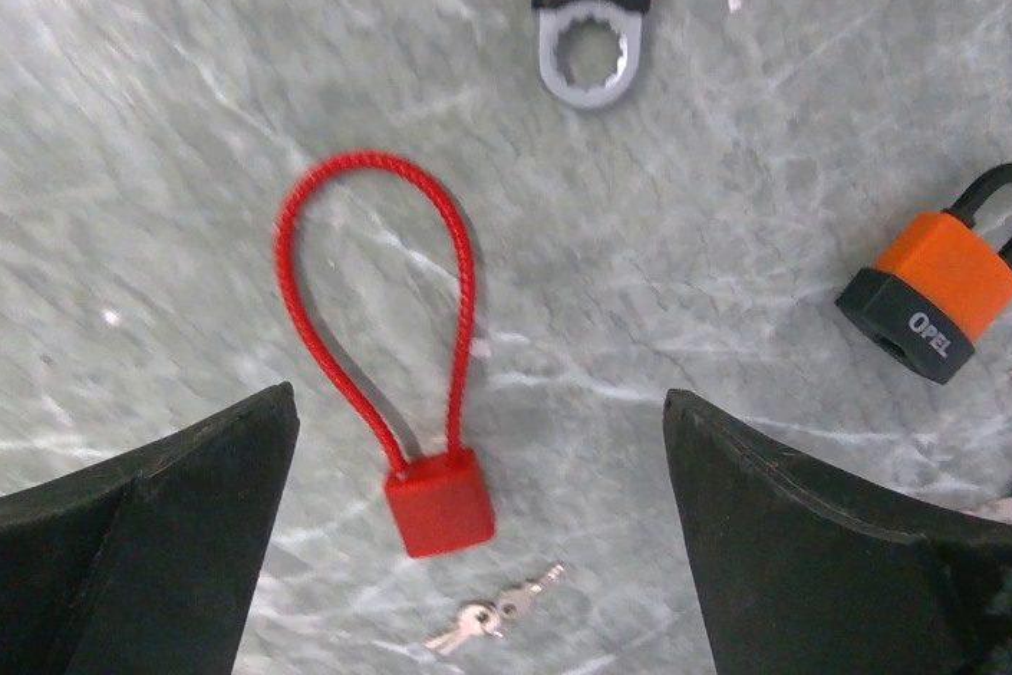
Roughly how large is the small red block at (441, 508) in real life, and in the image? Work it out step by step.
True size ≈ 3.4 cm
Endpoints: (425, 458), (455, 550)
Size in the image = √((455 - 425)² + (550 - 458)²) = 97 px
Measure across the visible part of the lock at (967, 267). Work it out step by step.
True size ≈ 4.2 cm
Endpoints: (917, 217), (1005, 305)
Size in the image = √((1005 - 917)² + (305 - 217)²) = 124 px
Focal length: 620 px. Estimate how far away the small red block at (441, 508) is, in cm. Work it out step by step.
Distance = focal length × true size / size in the image = 620 × 3.4 / 97 = 21.7 cm
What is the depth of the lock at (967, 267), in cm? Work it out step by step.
Distance = focal length × true size / size in the image = 620 × 4.2 / 124 = 21.0 cm
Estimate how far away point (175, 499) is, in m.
0.10
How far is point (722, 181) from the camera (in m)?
0.20
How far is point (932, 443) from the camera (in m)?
0.24
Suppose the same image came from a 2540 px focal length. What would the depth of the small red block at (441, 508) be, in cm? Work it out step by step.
Distance = focal length × true size / size in the image = 2540 × 3.4 / 97 = 89.0 cm
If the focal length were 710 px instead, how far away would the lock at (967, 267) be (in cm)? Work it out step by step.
Distance = focal length × true size / size in the image = 710 × 4.2 / 124 = 24.0 cm
